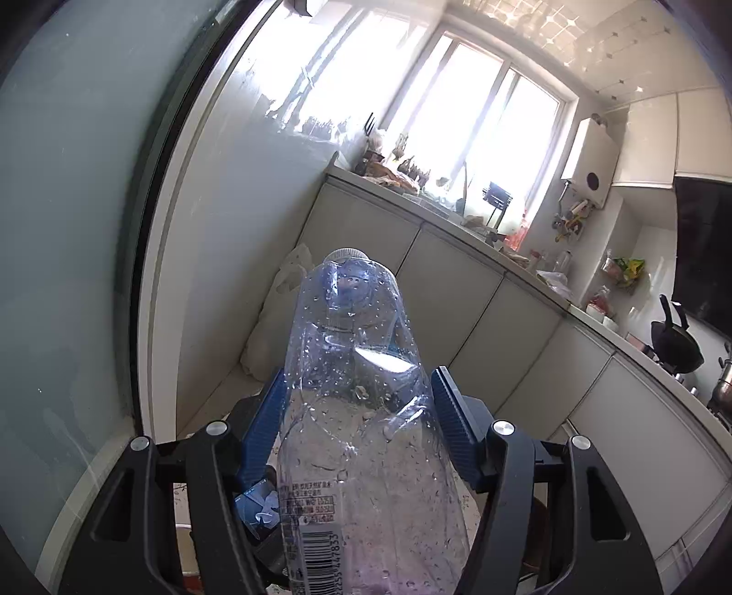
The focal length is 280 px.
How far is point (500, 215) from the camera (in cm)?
135.9
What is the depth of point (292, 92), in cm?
43.3
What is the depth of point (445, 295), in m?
1.104
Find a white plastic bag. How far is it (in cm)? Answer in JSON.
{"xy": [265, 350], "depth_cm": 94.3}
